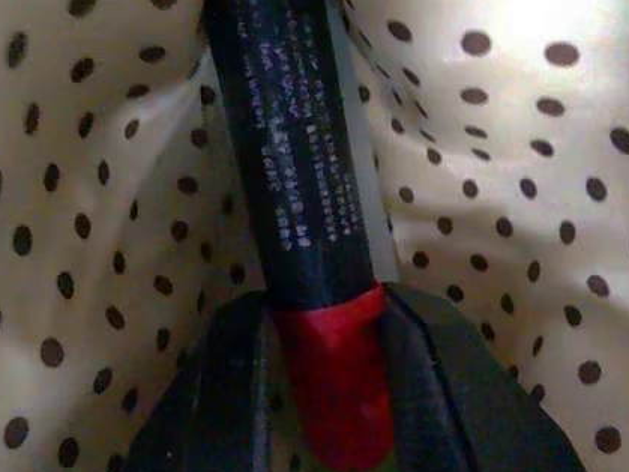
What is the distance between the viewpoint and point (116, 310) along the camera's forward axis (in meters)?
0.092

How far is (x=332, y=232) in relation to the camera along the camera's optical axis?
93 millimetres

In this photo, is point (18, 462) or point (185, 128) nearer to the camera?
point (18, 462)

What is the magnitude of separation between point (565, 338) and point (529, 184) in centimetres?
2.8

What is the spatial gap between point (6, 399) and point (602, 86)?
0.086m

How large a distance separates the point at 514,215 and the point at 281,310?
44mm

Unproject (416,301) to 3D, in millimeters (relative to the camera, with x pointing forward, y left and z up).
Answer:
(92, -16, -10)

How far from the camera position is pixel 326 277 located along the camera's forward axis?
0.308 feet

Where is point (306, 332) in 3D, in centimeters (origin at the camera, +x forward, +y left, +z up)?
(9.6, 0.1, -1.6)

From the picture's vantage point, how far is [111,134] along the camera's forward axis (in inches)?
3.60

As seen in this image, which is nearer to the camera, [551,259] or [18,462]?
[18,462]

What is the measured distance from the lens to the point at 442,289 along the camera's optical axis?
11.8cm

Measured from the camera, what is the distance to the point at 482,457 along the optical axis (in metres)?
0.062

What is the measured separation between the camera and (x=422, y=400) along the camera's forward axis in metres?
0.074

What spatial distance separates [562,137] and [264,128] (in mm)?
44

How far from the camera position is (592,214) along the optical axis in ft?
0.310

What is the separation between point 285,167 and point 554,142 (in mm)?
40

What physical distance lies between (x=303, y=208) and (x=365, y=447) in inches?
1.68

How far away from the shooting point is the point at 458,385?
0.070 m

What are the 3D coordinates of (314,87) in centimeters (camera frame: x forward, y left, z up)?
(8.7, 0.0, 2.2)
